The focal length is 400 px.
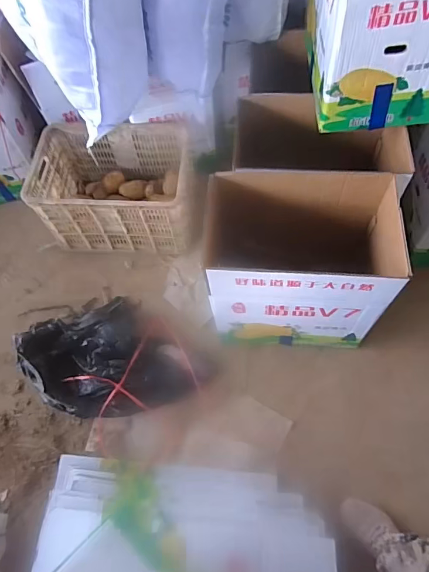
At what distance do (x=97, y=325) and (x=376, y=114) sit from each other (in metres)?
1.019

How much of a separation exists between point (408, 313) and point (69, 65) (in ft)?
4.095

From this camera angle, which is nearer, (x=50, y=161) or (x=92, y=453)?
(x=92, y=453)

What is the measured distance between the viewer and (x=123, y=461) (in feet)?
3.764

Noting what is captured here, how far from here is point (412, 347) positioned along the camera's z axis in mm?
1341

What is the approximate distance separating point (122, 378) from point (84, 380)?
0.382ft

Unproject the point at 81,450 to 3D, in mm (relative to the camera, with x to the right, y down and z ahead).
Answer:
(-395, 491, 1195)

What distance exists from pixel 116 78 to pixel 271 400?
984 mm

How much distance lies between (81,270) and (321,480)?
3.450 feet

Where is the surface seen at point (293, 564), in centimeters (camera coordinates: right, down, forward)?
(16.4, 57.9, 83.4)

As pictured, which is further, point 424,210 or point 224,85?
point 224,85

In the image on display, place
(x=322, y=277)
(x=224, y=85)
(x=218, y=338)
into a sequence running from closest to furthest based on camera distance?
(x=322, y=277), (x=218, y=338), (x=224, y=85)

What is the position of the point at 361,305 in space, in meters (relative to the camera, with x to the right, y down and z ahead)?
(0.365, 0.049, 0.996)

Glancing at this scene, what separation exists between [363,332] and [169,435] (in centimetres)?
64.2

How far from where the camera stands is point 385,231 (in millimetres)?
992

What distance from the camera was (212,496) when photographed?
100.4 centimetres

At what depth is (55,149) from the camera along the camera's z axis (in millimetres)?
1474

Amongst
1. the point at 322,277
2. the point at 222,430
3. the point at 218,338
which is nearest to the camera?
the point at 322,277

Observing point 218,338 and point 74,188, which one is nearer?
point 218,338

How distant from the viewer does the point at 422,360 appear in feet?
4.332

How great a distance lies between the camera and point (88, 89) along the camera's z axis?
1.001 metres

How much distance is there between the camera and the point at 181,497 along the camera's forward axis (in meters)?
1.004

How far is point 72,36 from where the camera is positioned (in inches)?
34.71
